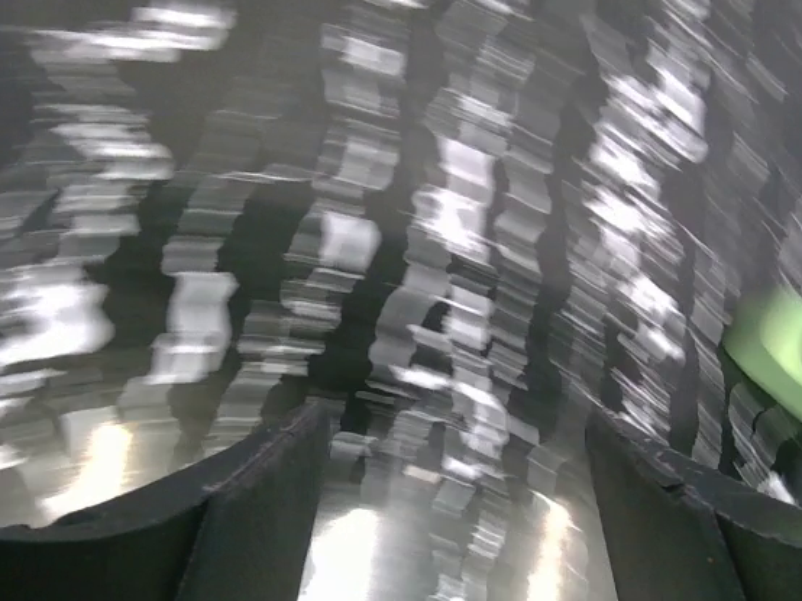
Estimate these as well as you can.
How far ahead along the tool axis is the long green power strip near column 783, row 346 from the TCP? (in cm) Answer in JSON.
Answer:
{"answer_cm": 13.7}
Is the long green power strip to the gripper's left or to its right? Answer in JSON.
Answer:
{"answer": "right"}
